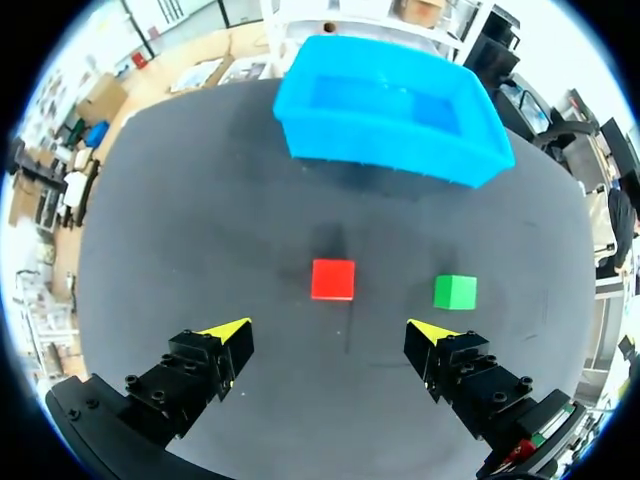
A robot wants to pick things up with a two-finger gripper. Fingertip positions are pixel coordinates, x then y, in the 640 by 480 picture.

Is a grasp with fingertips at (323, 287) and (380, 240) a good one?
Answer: No

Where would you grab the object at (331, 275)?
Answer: [[301, 279], [362, 280]]

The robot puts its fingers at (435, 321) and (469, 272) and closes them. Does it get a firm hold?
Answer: Yes

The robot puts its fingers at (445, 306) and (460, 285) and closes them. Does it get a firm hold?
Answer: No

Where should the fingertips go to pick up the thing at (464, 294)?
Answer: [[442, 259], [452, 324]]

